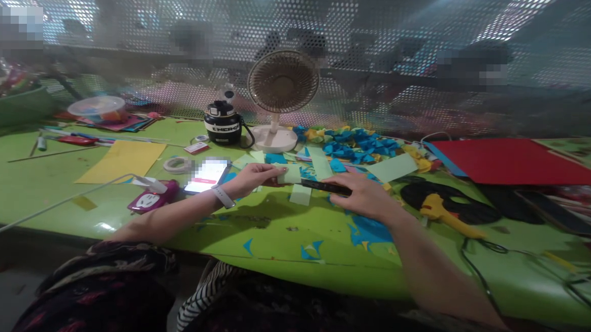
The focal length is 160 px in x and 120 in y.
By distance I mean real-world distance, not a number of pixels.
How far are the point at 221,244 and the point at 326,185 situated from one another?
0.250 meters

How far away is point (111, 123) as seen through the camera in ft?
1.554

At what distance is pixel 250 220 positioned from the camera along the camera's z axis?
0.328 metres

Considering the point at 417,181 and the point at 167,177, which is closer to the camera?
the point at 167,177

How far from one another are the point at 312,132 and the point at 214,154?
384 millimetres

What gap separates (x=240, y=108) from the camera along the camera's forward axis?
27.78 inches

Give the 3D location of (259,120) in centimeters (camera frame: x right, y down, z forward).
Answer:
(-15.3, -25.7, 65.1)

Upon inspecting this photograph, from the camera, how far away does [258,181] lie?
0.285m

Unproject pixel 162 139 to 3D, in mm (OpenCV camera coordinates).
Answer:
(-465, -127, 473)

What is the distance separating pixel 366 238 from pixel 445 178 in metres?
0.431

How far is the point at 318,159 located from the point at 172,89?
90.5cm

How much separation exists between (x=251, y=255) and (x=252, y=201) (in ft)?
0.448

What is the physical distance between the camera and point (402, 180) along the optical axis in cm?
54.6

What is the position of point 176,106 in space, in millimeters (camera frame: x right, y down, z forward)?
(-500, -335, 584)

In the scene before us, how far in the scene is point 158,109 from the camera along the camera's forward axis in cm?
56.7

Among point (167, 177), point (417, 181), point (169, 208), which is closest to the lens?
point (169, 208)

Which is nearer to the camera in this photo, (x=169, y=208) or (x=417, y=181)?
(x=169, y=208)

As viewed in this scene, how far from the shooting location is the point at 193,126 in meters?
0.580

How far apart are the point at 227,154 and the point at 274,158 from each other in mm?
157

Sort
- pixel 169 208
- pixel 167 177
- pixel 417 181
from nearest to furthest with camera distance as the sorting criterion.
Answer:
pixel 169 208 < pixel 167 177 < pixel 417 181

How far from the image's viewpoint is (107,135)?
42.2 cm

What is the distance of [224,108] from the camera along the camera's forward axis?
0.423 metres
